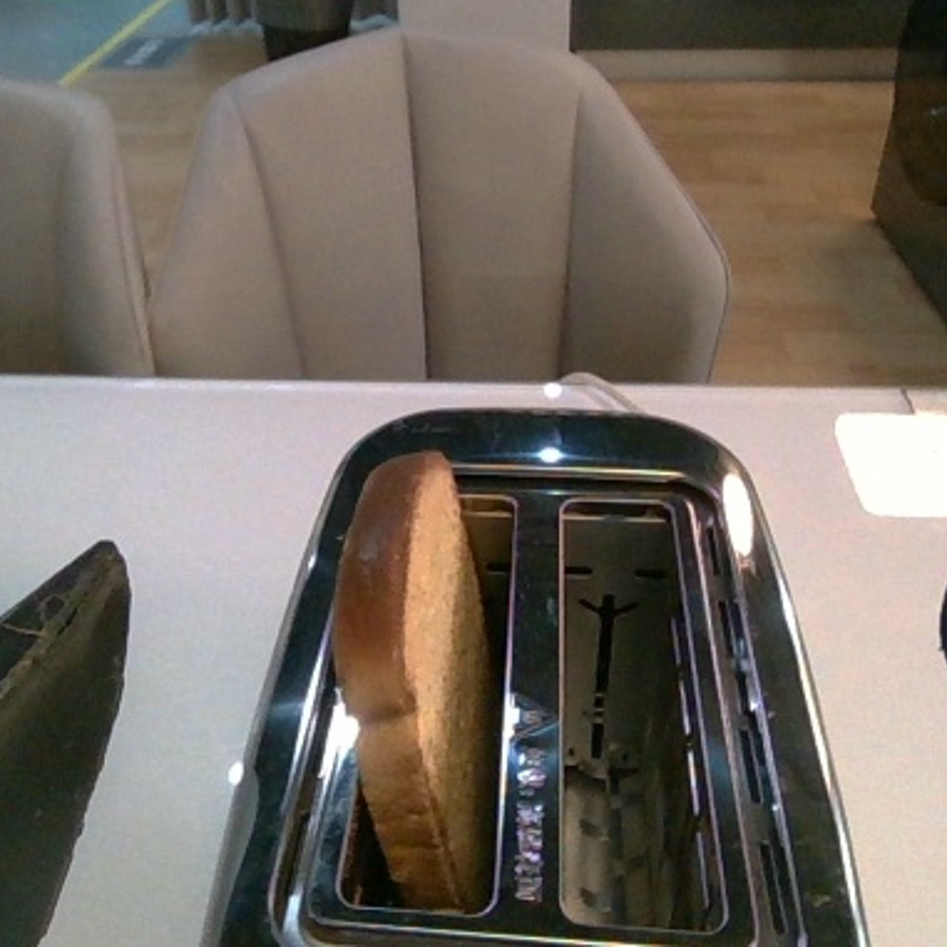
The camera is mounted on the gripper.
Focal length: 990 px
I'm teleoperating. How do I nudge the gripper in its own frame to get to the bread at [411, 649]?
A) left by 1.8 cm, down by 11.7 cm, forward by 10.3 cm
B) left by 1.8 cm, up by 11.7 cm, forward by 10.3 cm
A

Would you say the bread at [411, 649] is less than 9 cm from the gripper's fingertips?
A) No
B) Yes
A

